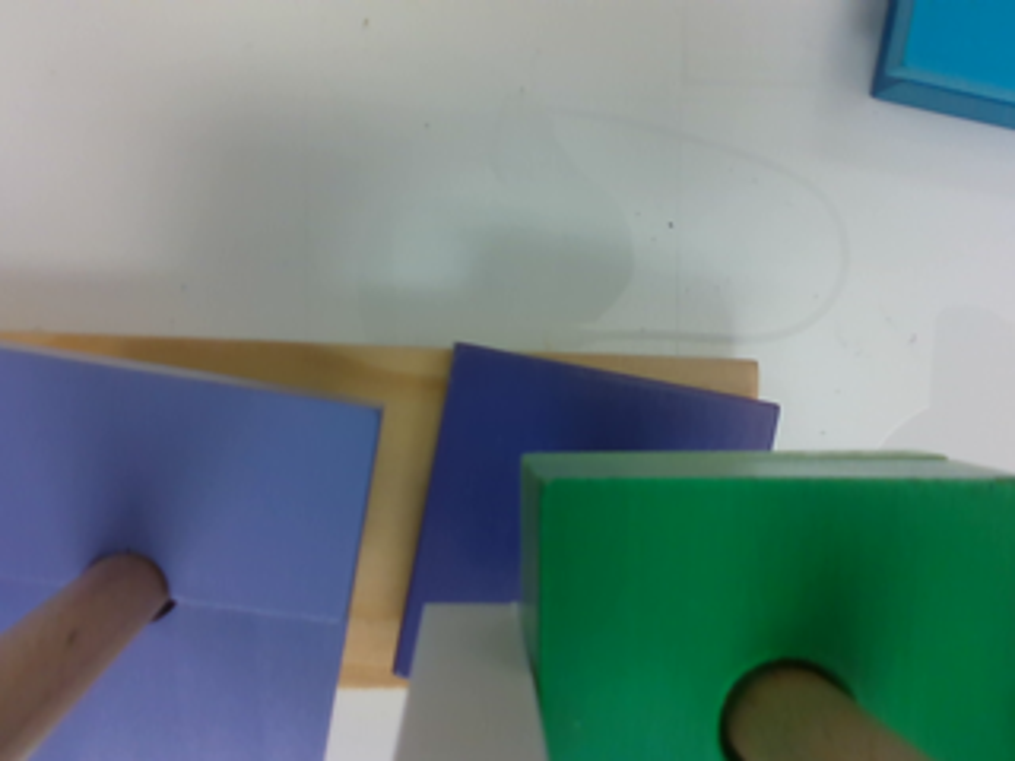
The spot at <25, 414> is 91 millimetres above the tabletop.
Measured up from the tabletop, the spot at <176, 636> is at 85 millimetres.
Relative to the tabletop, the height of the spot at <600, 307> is 0 millimetres.
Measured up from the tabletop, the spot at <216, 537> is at 90 millimetres.
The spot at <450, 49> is 0 millimetres above the tabletop.
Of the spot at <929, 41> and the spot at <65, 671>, the spot at <65, 671> is higher.
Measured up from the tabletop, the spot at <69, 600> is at 118 millimetres.
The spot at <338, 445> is 89 millimetres above the tabletop.
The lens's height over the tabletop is 264 millimetres.
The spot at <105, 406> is 90 millimetres above the tabletop.
